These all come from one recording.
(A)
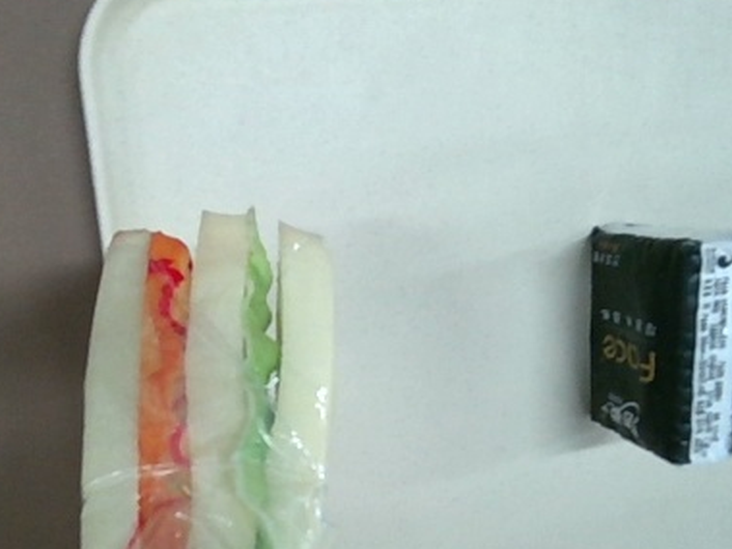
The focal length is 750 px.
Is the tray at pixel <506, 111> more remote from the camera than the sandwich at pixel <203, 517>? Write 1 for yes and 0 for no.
1
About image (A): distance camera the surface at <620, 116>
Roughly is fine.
28 cm.
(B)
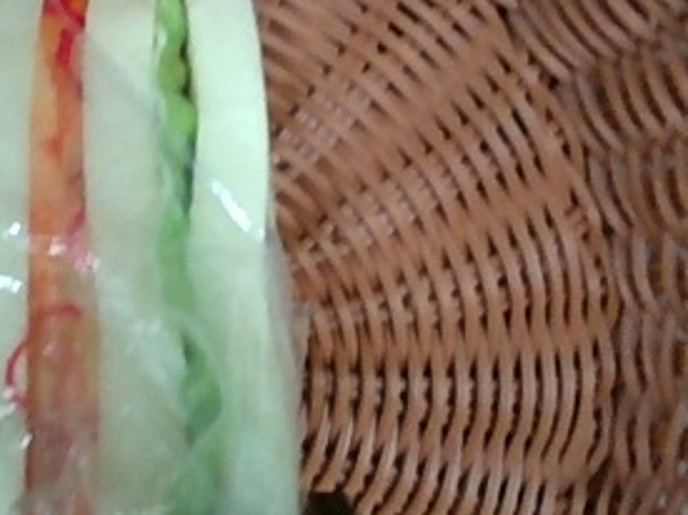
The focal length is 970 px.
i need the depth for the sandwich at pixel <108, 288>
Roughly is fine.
13 cm.
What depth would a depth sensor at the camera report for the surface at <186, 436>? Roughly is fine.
12 cm.
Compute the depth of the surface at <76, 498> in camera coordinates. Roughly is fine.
12 cm.
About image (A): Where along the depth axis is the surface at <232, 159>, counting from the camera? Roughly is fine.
25 cm.
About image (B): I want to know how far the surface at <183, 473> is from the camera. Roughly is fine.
12 cm.
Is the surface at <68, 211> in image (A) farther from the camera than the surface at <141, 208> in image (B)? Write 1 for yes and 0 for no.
1
